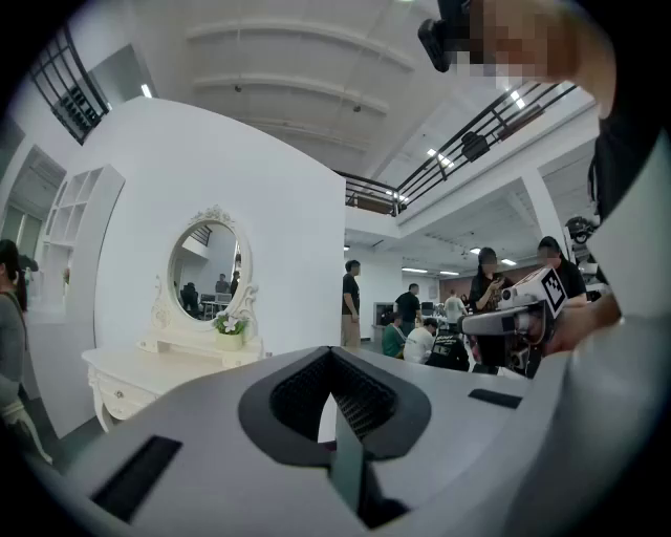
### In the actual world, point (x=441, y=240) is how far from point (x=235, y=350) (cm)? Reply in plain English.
From point (x=441, y=240) to point (x=235, y=350) it is 395.4 centimeters.

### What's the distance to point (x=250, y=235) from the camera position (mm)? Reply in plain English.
In this image, the depth of point (x=250, y=235) is roughly 885 millimeters.

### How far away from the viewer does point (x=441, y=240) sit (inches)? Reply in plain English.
The camera sees point (x=441, y=240) at a depth of 123.4 inches.

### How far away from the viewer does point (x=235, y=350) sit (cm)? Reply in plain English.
The depth of point (x=235, y=350) is 64.3 centimeters.

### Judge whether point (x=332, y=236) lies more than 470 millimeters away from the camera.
yes

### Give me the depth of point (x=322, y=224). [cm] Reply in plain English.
The estimated depth of point (x=322, y=224) from the camera is 101.1 centimeters.

